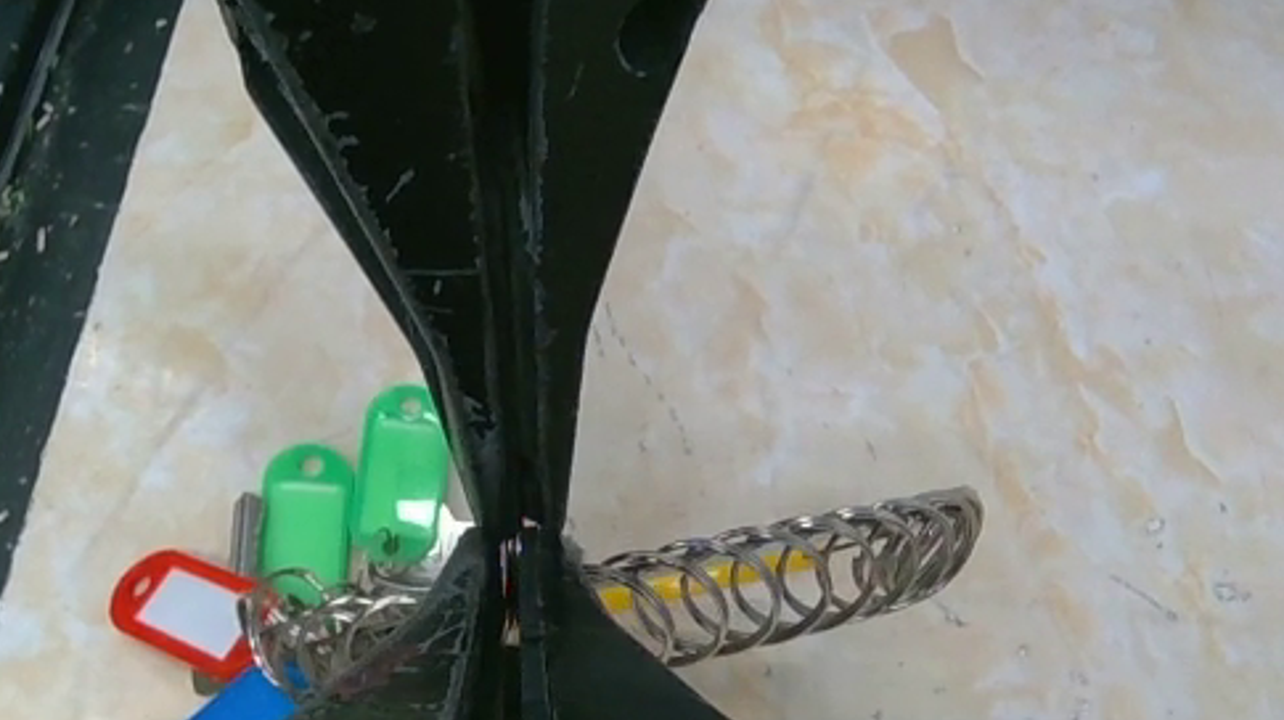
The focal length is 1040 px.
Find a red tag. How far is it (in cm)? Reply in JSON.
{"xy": [173, 599], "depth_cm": 23.7}
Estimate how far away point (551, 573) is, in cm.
12.3
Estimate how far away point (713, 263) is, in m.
0.300
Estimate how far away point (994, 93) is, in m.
0.342
